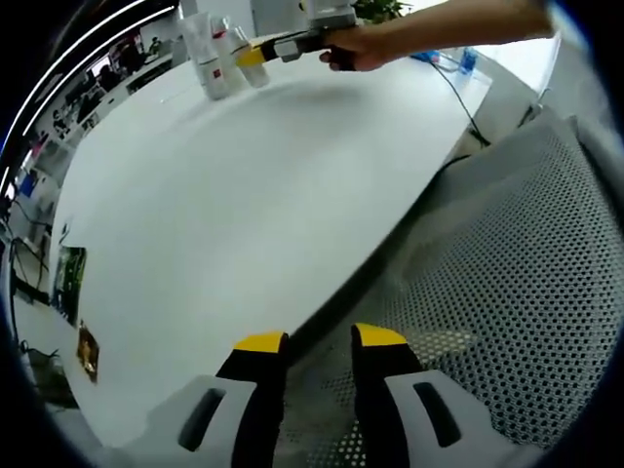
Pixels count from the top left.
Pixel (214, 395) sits 1.9 in from the camera.
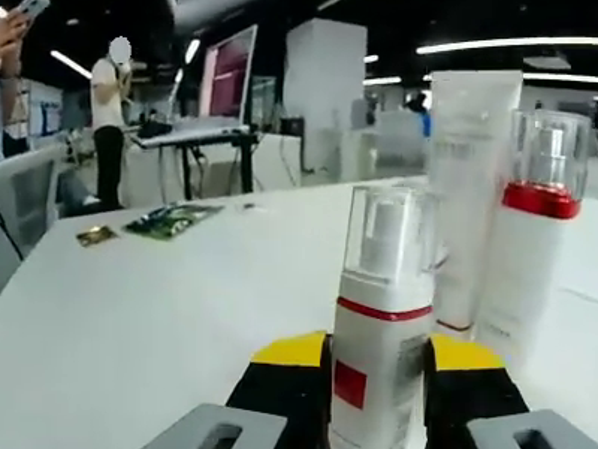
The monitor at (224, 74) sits 30.0 in from the camera.
